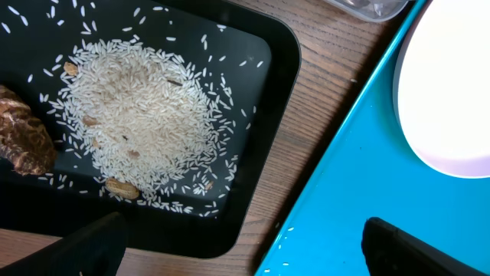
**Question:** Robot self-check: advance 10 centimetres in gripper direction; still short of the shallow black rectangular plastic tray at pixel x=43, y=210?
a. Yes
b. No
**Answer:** b. No

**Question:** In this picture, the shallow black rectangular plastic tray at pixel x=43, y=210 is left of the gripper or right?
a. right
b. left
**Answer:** b. left

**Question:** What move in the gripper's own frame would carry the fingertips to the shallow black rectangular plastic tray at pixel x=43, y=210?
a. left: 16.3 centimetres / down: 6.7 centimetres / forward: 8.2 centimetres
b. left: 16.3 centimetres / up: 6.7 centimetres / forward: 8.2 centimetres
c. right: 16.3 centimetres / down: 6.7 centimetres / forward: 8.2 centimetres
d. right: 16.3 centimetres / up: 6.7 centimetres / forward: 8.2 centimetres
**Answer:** a. left: 16.3 centimetres / down: 6.7 centimetres / forward: 8.2 centimetres

